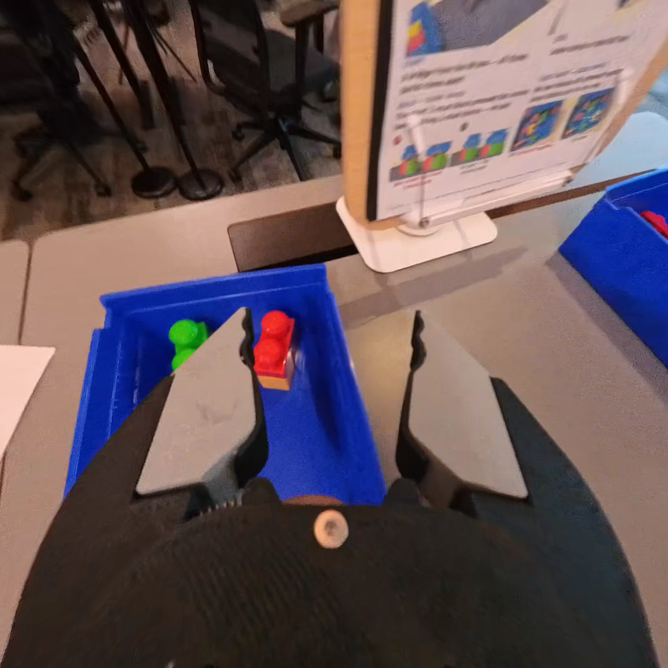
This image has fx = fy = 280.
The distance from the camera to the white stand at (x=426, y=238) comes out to 43.3 cm.
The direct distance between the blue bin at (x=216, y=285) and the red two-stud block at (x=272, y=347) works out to 8.3 cm.
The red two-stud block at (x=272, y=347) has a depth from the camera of 26.8 cm.
